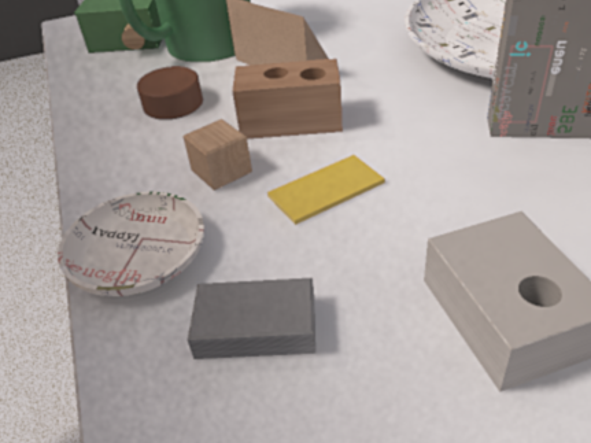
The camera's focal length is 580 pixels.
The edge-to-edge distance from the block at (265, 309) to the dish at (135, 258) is 18 mm.
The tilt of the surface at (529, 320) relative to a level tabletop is 0 deg.
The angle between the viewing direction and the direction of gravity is 49 deg.
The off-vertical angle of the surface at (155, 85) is 90 deg.
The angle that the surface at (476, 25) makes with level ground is 0 deg.
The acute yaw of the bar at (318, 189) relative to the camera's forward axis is 63 deg.
